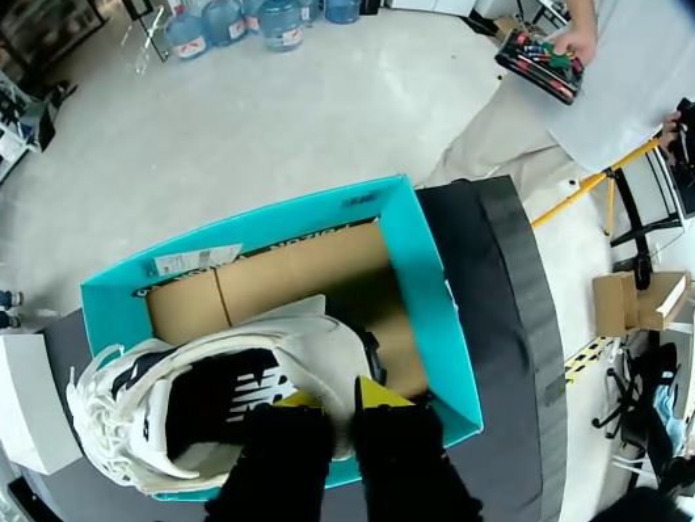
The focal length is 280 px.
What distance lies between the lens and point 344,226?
15.16 inches

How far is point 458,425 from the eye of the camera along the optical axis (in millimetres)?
243

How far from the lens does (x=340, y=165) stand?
4.210 ft

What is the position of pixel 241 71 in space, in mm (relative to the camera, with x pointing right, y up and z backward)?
(-669, 1233, -1373)

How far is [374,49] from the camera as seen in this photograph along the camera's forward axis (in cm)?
148.3

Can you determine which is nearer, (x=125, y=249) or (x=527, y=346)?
(x=527, y=346)

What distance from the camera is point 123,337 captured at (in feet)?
0.888

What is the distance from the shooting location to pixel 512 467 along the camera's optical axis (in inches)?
14.02

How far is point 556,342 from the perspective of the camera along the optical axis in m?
0.410

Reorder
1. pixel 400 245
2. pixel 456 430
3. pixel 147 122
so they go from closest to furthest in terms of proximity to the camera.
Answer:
pixel 456 430 < pixel 400 245 < pixel 147 122

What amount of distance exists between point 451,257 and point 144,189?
1554 mm

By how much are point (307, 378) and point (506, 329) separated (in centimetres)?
42.9

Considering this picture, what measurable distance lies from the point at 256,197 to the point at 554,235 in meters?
1.669

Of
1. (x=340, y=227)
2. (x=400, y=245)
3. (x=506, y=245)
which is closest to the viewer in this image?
(x=400, y=245)

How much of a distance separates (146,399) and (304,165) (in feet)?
4.255

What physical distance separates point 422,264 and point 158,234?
1.363 metres

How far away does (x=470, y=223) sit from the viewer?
0.432 m

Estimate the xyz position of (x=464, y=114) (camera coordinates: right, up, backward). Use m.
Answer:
(0.723, 0.915, -1.425)

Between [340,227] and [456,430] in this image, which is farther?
[340,227]

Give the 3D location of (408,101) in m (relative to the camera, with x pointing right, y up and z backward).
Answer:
(0.357, 0.941, -1.402)

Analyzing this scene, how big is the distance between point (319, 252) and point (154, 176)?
139.6 centimetres

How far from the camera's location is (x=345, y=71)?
1.415m

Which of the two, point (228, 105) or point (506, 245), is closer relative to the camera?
point (506, 245)
